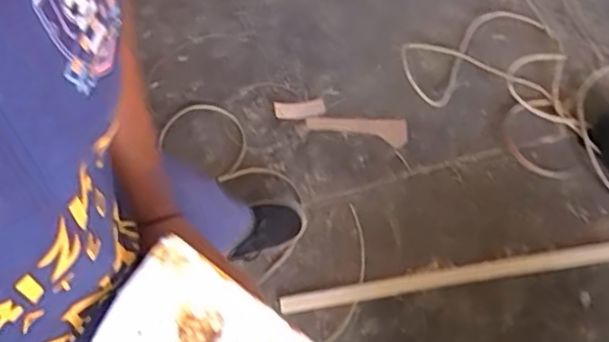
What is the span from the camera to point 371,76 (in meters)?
1.661

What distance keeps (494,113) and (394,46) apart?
1.043 ft

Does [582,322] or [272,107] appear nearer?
[582,322]

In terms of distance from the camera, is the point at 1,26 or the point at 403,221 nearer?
the point at 1,26

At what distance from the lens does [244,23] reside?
175.6 centimetres

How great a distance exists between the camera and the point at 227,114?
5.292ft

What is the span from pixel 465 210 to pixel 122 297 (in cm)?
119.5

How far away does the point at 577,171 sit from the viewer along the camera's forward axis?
154.1 cm

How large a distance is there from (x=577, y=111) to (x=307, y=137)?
68.1cm

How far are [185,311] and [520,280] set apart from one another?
114.2cm

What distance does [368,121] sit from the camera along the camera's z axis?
1607mm

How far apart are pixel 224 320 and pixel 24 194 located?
0.582ft

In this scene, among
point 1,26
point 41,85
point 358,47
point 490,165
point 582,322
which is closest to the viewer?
point 1,26

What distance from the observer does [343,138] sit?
1582 millimetres

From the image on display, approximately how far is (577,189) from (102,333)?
137.5 cm

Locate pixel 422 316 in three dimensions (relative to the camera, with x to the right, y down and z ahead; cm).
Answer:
(25.3, 31.3, 136.2)

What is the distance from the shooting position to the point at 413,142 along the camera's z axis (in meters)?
1.571

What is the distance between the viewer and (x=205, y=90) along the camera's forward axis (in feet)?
5.395

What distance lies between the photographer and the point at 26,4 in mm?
252

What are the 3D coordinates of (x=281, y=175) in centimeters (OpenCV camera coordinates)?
(-5.6, 1.2, 153.6)

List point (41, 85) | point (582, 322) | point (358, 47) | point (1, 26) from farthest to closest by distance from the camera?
1. point (358, 47)
2. point (582, 322)
3. point (41, 85)
4. point (1, 26)

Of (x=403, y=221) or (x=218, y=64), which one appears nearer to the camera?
(x=403, y=221)

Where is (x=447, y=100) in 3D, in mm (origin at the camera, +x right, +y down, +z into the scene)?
(357, -177, 1585)
